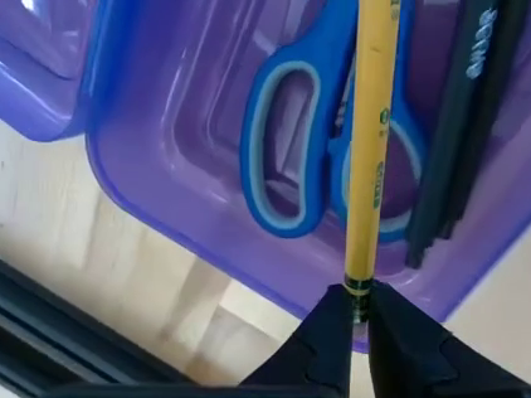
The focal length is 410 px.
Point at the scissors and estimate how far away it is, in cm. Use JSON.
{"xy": [317, 56], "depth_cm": 14.8}
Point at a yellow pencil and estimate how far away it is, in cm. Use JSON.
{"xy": [373, 126], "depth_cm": 8.2}
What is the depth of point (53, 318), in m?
0.239
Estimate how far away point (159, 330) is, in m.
0.226
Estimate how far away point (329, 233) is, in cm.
17.7
